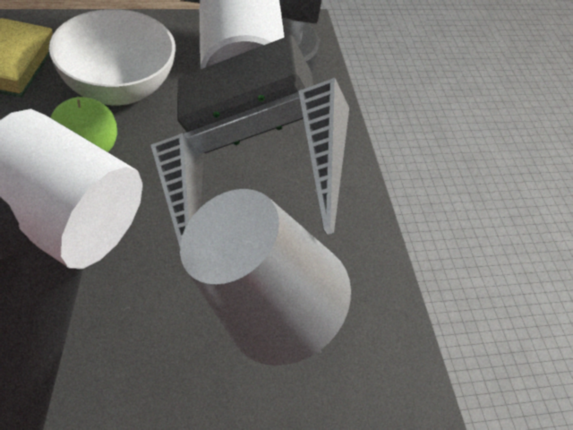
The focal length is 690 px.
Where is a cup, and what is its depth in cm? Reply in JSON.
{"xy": [265, 278], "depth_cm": 36.6}
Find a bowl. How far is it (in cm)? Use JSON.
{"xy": [113, 55], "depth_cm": 82.3}
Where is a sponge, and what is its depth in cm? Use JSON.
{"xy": [21, 55], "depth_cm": 77.9}
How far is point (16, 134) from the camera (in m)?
0.33
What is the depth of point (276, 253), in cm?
36.5
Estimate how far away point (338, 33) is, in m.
2.30
